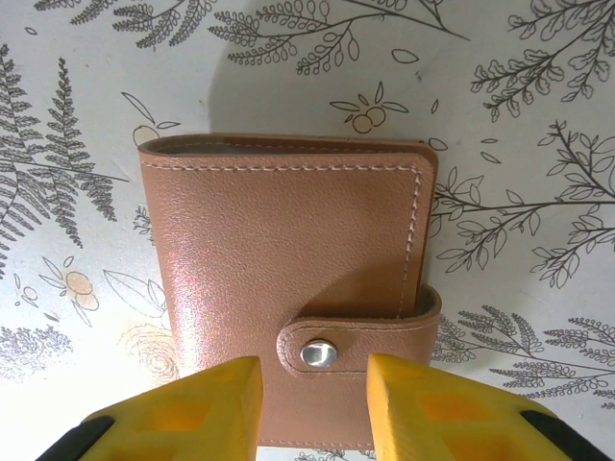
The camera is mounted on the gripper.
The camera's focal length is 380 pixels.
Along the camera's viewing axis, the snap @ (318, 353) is 3.8 in out.
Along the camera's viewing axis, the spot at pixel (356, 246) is 3.6 in out.
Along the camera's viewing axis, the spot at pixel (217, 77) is 3.9 in out.
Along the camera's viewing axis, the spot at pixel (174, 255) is 3.8 in out.
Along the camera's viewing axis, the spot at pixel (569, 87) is 3.5 in out.
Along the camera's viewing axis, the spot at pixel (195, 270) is 3.8 in out.
